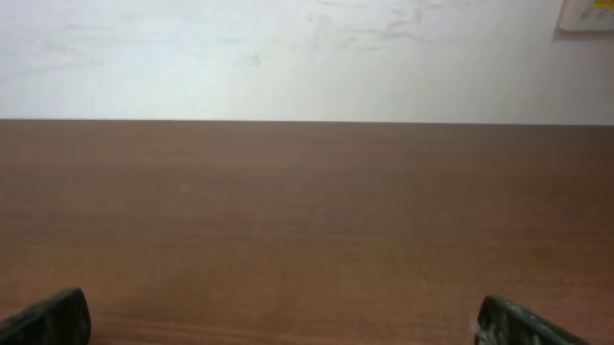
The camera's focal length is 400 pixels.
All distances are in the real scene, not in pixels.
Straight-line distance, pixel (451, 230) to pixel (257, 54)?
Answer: 36.1 centimetres
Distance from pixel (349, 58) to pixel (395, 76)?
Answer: 7.3 centimetres
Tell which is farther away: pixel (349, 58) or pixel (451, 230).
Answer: pixel (349, 58)
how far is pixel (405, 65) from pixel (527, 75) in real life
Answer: 18.0 centimetres
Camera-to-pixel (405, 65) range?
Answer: 58.5 centimetres
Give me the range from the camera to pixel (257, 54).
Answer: 57.7 centimetres
